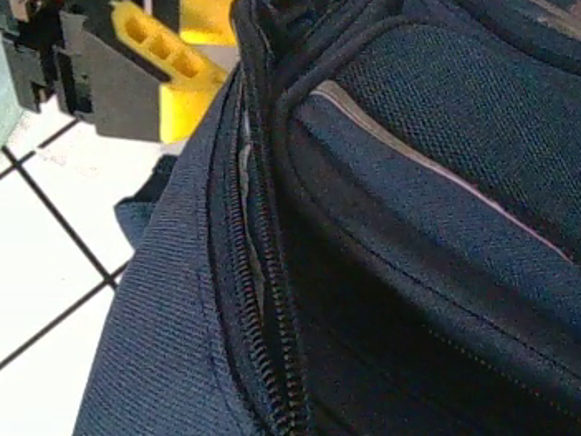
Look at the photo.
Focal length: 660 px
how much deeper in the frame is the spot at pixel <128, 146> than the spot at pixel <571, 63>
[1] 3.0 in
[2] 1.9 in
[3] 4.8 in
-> [1]
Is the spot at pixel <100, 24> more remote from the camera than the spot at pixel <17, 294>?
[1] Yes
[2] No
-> [2]
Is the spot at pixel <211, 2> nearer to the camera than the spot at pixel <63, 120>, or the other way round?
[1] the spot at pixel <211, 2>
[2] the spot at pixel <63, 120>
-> [1]
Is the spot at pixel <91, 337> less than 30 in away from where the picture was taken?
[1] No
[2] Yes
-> [2]
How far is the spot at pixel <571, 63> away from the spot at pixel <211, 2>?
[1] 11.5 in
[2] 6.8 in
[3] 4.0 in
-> [2]
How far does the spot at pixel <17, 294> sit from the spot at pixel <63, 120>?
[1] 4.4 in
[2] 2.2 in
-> [1]
